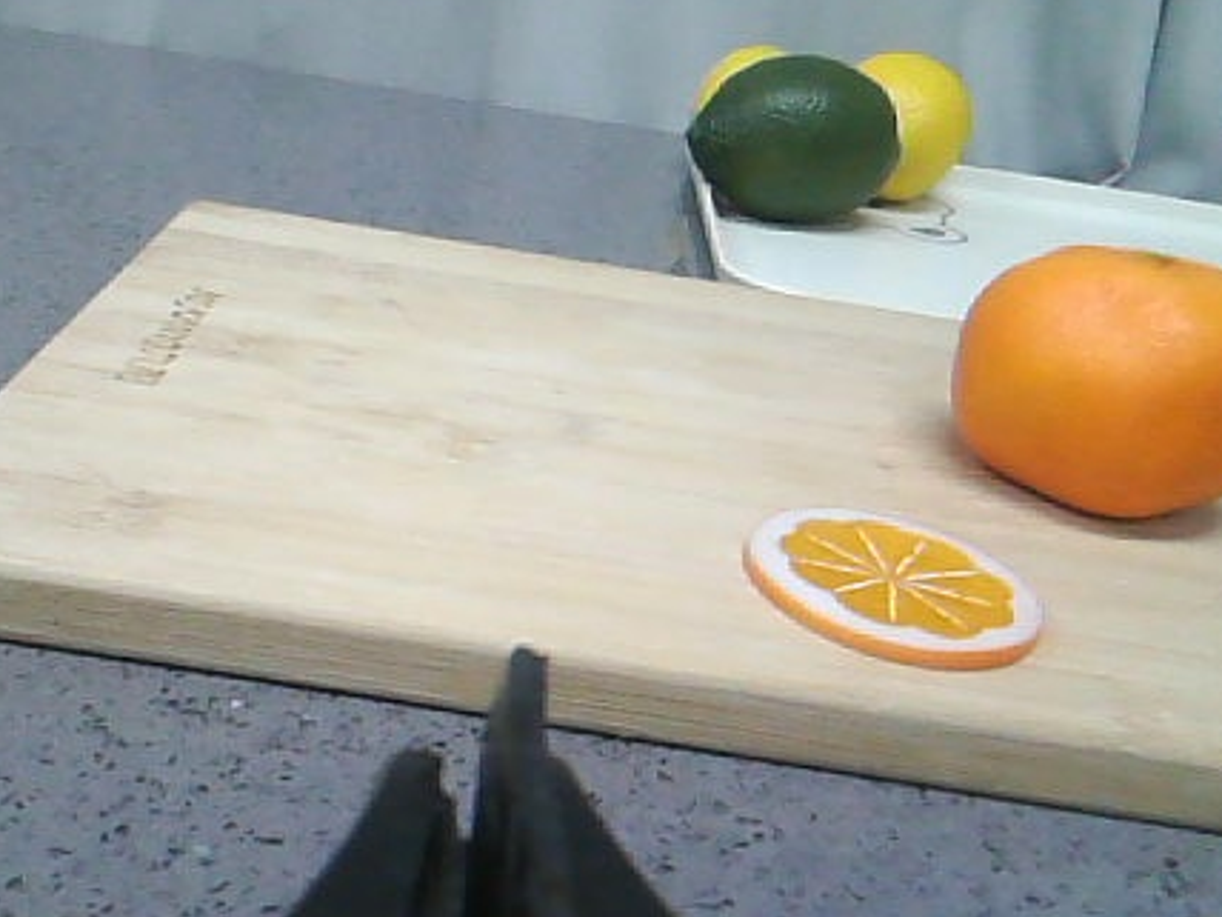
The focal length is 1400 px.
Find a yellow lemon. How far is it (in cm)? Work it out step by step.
Position in the image: (917, 115)
Endpoints: (909, 53), (933, 186)
Span in the image = √((933 − 909)² + (186 − 53)²) = 135 px
Actual span ≈ 5.9 cm
Distance = focal length × actual span / span in the image = 1400 × 5.9 / 135 = 61.2 cm
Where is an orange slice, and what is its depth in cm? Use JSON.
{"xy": [895, 584], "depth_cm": 27.9}
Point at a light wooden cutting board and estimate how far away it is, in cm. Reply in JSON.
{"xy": [432, 472], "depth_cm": 30.3}
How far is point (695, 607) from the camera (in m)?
0.268
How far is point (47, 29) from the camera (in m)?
0.749
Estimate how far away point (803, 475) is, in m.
0.330
